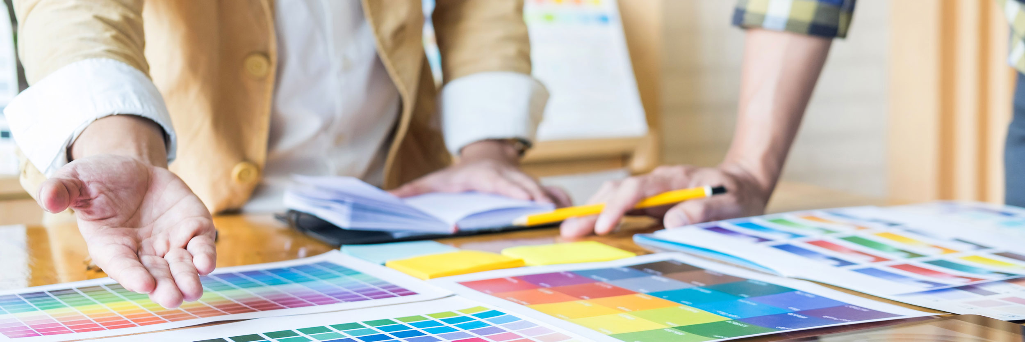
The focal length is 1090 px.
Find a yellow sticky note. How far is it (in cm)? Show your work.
Position in the image: (453, 264)
Endpoints: (384, 265), (522, 260)
Size in pixels = sqrt((522 - 384)**2 + (265 - 260)**2) = 138 px
Real size ~ 9.6 cm
Depth = focal length * real size / size in pixels = 1090 * 9.6 / 138 = 75.8 cm
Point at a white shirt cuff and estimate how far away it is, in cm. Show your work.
Position in the image: (491, 108)
Endpoints: (442, 117), (547, 97)
Size in pixels = sqrt((547 - 442)**2 + (117 - 97)**2) = 107 px
Real size ~ 11.2 cm
Depth = focal length * real size / size in pixels = 1090 * 11.2 / 107 = 114.1 cm
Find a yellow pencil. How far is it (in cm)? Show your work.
Position in the image: (599, 207)
Endpoints: (513, 223), (724, 188)
Size in pixels = sqrt((724 - 513)**2 + (223 - 188)**2) = 214 px
Real size ~ 18.0 cm
Depth = focal length * real size / size in pixels = 1090 * 18.0 / 214 = 91.7 cm
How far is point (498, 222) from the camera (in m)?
0.929
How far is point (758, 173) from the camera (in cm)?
102.4
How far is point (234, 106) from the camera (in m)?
1.042
